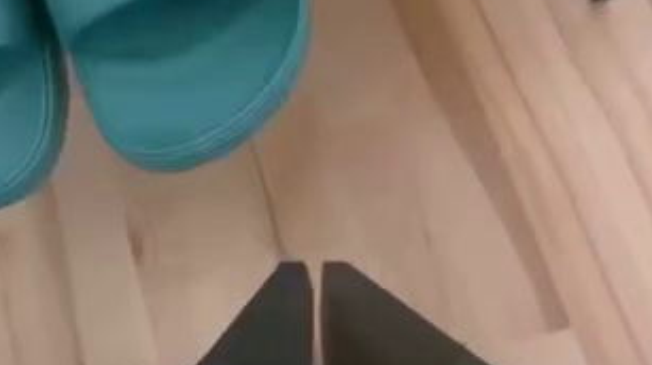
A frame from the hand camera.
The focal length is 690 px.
So how far away from us is the spot at (648, 245) in this picture? Use a full sentence.
The camera sees the spot at (648, 245) at a depth of 40.0 centimeters.
I need the actual distance from the spot at (149, 357) to the spot at (648, 245), not the on-screen one. Use a full sentence.
The estimated distance from the spot at (648, 245) to the spot at (149, 357) is 29.3 centimeters.
Depth comparison between the spot at (149, 357) and the spot at (117, 66): which is farther? Use a full sentence.
Comparing the spot at (117, 66) and the spot at (149, 357), the more distant object is the spot at (149, 357).
How far apart, point to point, are the spot at (192, 359) and the spot at (493, 302)? Use a full sentence.
The distance separating the spot at (192, 359) and the spot at (493, 302) is roughly 17.8 centimeters.
Does the spot at (192, 359) sit beyond the 66 centimeters mark from the camera?
nope
The spot at (64, 319) is how far from the camera? Use a full sentence.
The spot at (64, 319) lies at roughly 41.7 centimeters from the camera.
